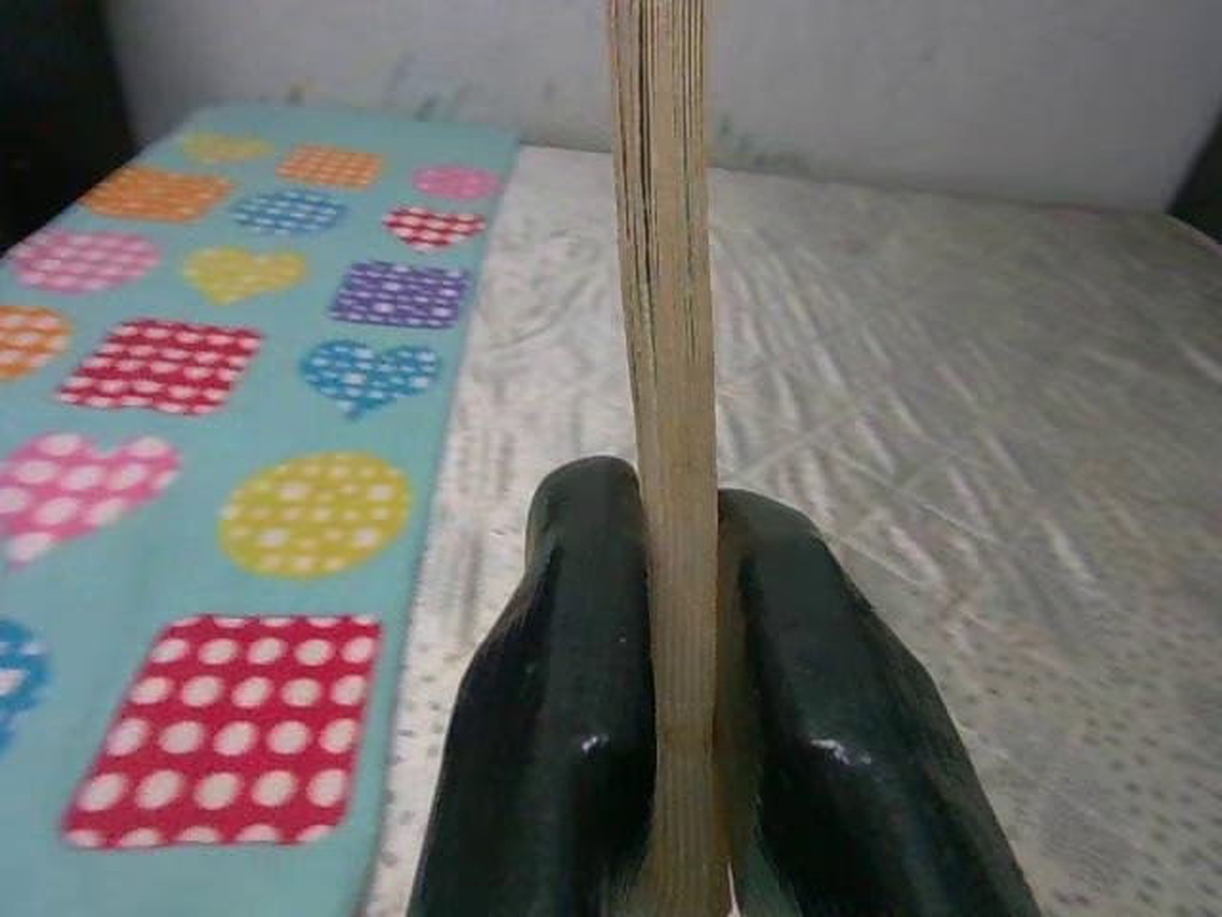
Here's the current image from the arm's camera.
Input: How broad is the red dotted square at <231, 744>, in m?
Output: ~0.134 meters
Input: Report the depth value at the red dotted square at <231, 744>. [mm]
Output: ~425 millimeters
